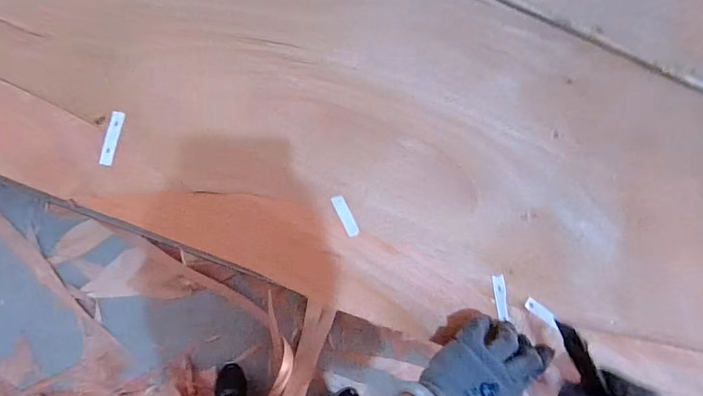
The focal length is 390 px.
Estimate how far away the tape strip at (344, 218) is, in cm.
43.1
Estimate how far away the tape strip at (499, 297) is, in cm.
43.0
